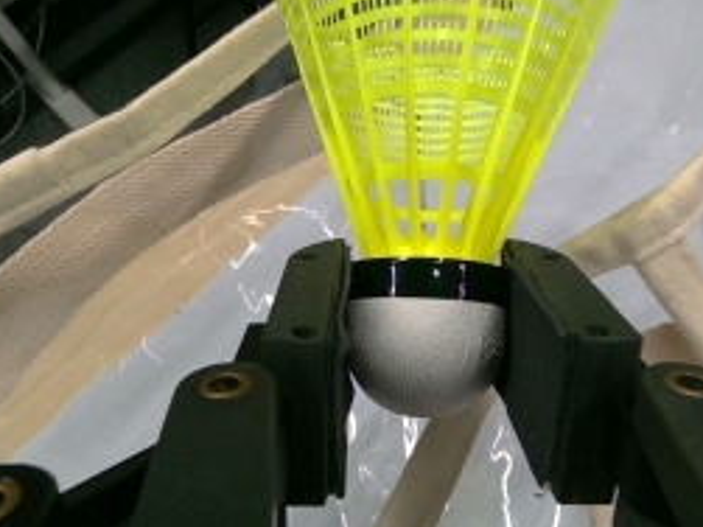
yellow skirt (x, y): [441, 82]
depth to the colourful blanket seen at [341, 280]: no colourful blanket in this image
